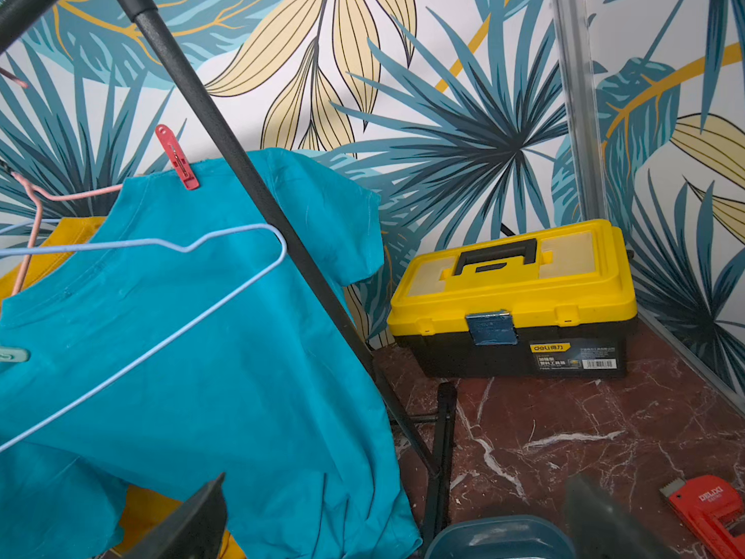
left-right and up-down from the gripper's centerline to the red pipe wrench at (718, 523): 320 millimetres to the right, 248 millimetres down
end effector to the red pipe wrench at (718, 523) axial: 152 millimetres
